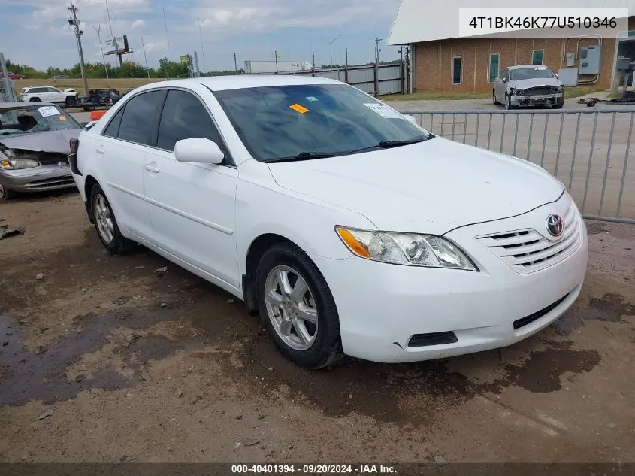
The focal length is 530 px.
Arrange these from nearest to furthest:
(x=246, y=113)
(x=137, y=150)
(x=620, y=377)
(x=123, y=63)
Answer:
(x=620, y=377)
(x=246, y=113)
(x=137, y=150)
(x=123, y=63)

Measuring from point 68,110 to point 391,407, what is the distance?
1622 inches

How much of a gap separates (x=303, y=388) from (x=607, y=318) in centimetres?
221

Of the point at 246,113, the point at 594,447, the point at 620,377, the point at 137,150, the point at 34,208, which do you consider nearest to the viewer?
the point at 594,447

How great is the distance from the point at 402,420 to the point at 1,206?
320 inches

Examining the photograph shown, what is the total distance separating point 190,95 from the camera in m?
4.01

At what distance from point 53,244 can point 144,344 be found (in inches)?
127

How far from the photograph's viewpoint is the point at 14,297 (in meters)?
4.64

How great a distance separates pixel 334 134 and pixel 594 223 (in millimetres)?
3561

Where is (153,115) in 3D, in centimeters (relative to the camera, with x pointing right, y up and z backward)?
(-138, 103, -443)

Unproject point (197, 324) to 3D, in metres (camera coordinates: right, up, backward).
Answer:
(-0.89, -0.64, -3.90)

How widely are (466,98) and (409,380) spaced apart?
26.6 m

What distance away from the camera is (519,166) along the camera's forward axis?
3.52 metres

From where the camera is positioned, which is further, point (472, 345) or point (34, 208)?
point (34, 208)

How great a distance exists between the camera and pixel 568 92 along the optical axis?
25.7m

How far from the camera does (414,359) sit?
2697mm

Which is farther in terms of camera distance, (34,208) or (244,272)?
(34,208)

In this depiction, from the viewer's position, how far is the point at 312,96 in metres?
4.07

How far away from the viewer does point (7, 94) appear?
610 inches

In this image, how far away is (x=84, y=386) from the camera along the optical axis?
318 cm

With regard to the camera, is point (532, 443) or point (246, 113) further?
point (246, 113)

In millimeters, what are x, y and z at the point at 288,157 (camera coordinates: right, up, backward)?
(-183, 515, -3373)

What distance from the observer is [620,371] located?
304 centimetres
